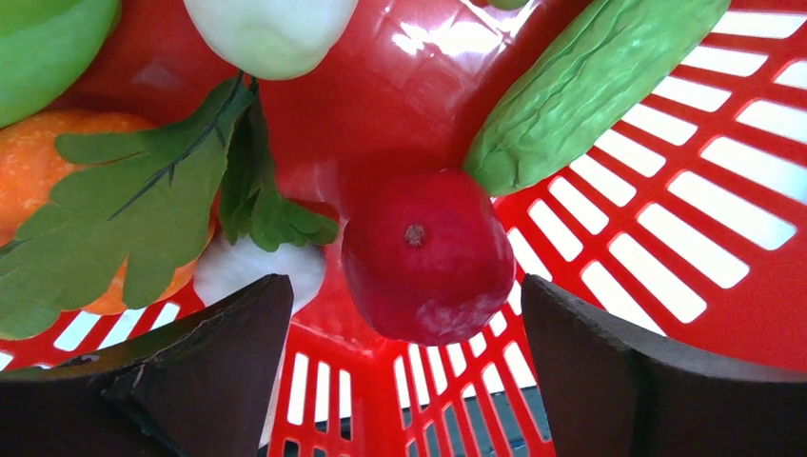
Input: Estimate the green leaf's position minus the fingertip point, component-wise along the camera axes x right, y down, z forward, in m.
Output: (-0.083, -0.029, -0.020)
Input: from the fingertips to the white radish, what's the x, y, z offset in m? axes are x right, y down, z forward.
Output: (-0.038, -0.077, -0.030)
